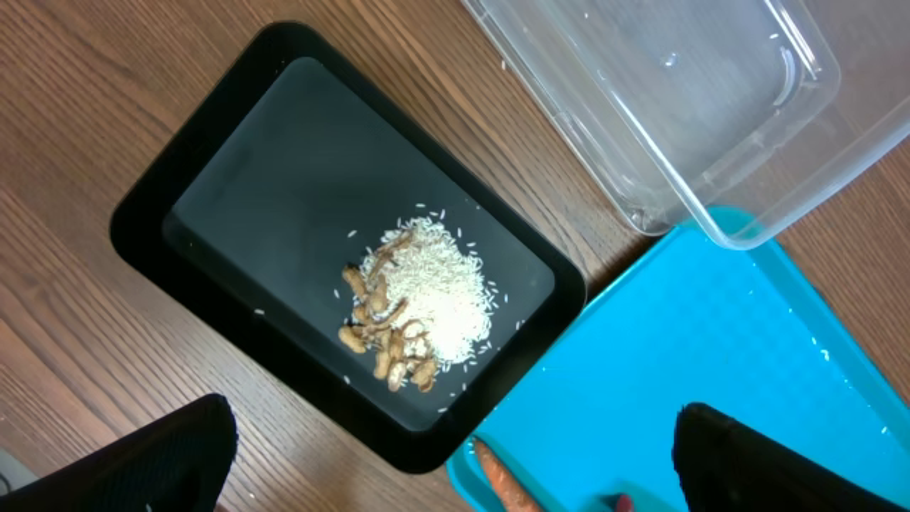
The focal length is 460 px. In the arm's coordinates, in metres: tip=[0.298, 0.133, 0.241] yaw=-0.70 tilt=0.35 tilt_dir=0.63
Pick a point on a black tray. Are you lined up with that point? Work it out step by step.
Black tray: pixel (299, 162)
Going straight down, the gripper lands at: (426, 266)
Offset right in the image ≈ -0.089 m
Offset up in the image ≈ 0.073 m
Image right, in the arm's axes = (cos(yaw), sin(yaw)) = (cos(-0.70), sin(-0.70)) = (0.765, -0.644)
Image up, in the arm's axes = (-sin(yaw), cos(yaw)) = (0.644, 0.765)
Move = offset right × image right + offset up × image up = -0.089 × (0.765, -0.644) + 0.073 × (0.644, 0.765) = (-0.021, 0.113) m
Target = tip + move = (0.298, 0.133) + (-0.021, 0.113) = (0.277, 0.246) m
Length of the move = √((-0.021)² + 0.113²) = 0.115 m
Lined up (within 0.02 m)? 0.115 ≥ 0.02, so no
